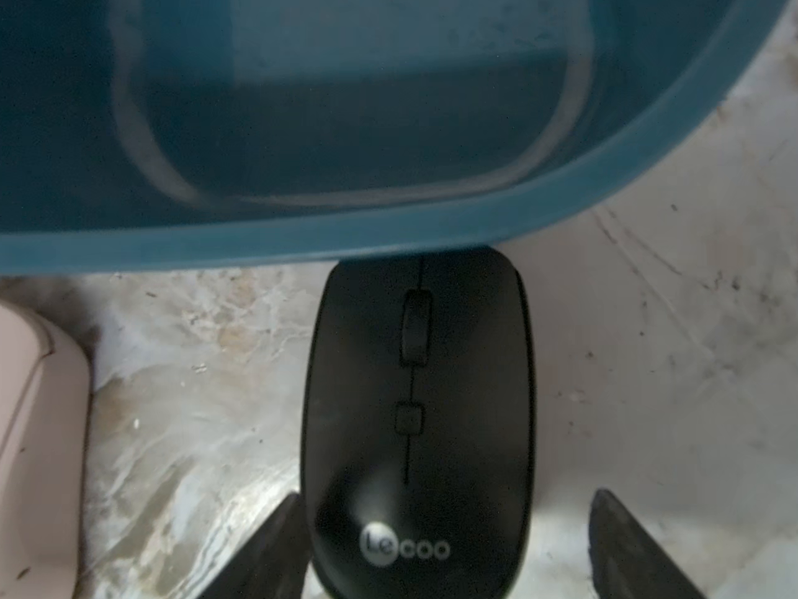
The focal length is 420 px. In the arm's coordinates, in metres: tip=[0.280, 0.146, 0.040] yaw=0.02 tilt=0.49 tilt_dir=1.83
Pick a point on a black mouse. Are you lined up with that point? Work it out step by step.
Black mouse: pixel (417, 424)
Where the gripper would land: (451, 517)
Offset right in the image ≈ -0.008 m
Offset up in the image ≈ 0.020 m
Image right, in the arm's axes = (cos(yaw), sin(yaw)) = (cos(0.02), sin(0.02)) = (1.000, 0.020)
Image up, in the arm's axes = (-sin(yaw), cos(yaw)) = (-0.020, 1.000)
Move = offset right * image right + offset up * image up = -0.008 * (1.000, 0.020) + 0.020 * (-0.020, 1.000) = (-0.008, 0.020) m
New position = tip + move = (0.280, 0.146) + (-0.008, 0.020) = (0.272, 0.166) m
Length of the move = sqrt((-0.008)^2 + 0.020^2) = 0.022 m
Lined up (within 0.02 m)? 0.022 >= 0.02, so no
